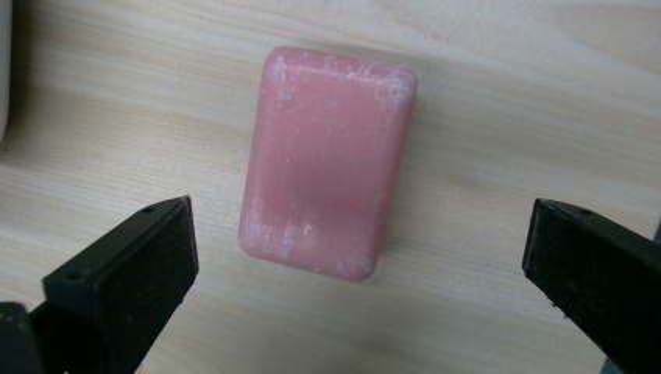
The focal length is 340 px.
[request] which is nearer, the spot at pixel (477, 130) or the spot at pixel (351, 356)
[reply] The spot at pixel (477, 130)
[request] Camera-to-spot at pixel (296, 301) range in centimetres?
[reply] 15.8 centimeters
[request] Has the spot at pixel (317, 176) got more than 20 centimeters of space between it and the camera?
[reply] No
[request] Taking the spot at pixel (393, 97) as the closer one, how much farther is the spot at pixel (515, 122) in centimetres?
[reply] 2.3 centimeters
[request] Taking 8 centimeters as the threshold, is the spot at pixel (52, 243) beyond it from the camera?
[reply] Yes
